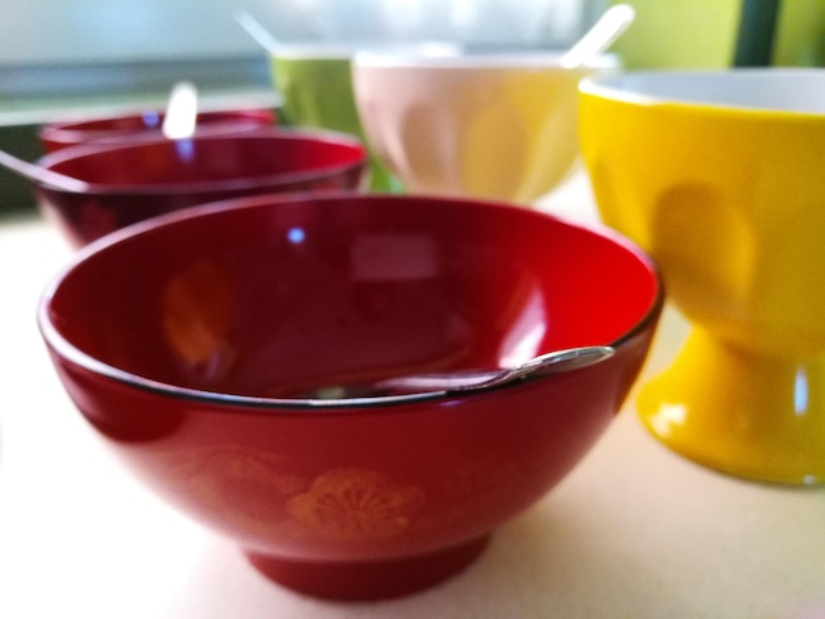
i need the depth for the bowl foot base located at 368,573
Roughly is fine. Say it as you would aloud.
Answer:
twenty-two centimetres
